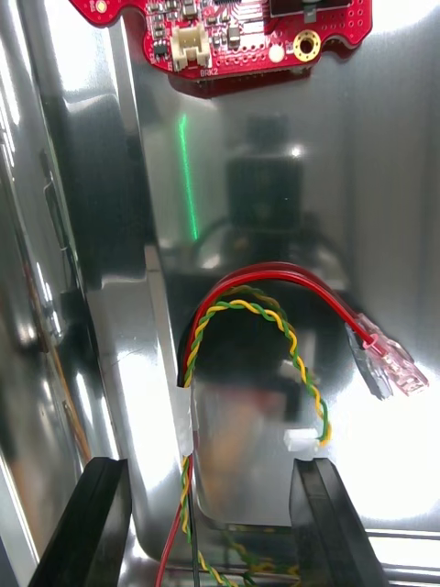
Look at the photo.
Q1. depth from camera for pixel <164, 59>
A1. around 3 inches

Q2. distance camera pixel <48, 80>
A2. around 4 inches

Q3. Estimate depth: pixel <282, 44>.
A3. around 3 inches

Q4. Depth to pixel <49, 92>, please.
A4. around 4 inches

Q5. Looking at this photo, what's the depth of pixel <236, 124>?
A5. around 4 inches

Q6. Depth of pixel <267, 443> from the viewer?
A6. around 5 inches

